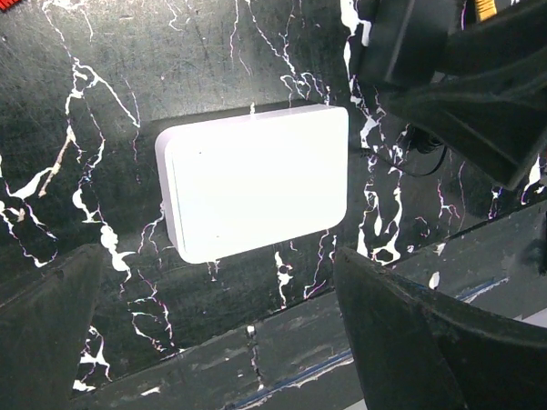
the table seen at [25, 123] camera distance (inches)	6
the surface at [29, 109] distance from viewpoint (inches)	6
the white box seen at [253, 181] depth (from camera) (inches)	8
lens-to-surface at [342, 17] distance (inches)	9
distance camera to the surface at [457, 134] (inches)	9
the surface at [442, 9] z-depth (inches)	9
